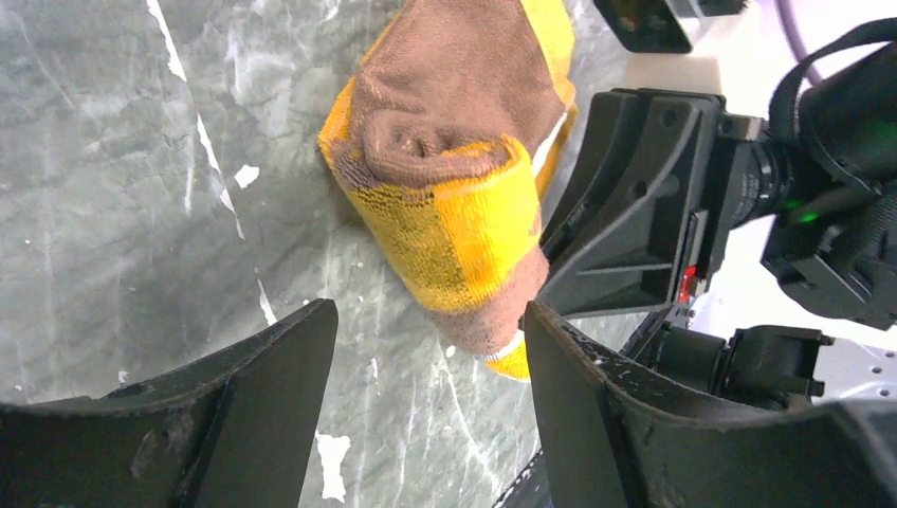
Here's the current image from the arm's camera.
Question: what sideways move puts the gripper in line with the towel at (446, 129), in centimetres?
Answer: 0.5 cm to the right.

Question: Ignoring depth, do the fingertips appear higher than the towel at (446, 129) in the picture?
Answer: No.

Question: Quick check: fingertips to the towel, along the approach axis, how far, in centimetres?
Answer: 8.2 cm.

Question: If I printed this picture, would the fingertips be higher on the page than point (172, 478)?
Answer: Yes.

